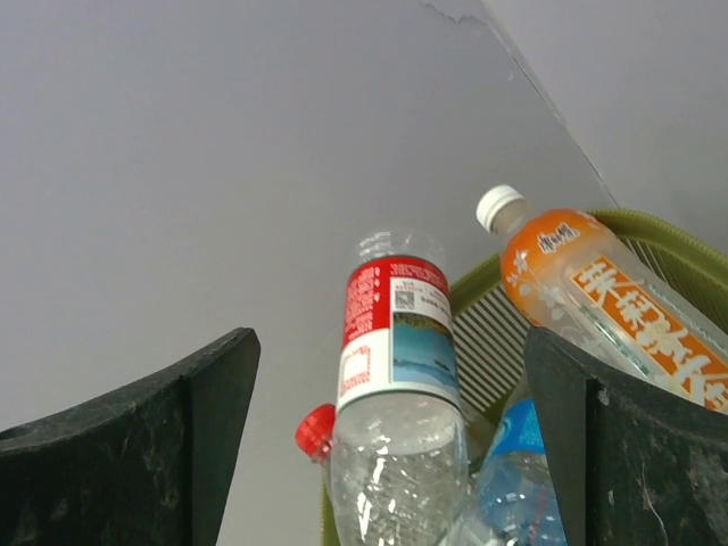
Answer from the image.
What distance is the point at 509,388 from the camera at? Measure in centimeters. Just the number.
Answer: 36.4
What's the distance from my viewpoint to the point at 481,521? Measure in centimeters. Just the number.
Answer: 21.3
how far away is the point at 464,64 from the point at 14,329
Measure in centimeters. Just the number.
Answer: 35.2
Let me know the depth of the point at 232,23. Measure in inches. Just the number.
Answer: 12.0
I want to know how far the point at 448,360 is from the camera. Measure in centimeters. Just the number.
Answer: 24.5
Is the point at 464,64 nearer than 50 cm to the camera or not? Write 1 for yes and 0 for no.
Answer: 1
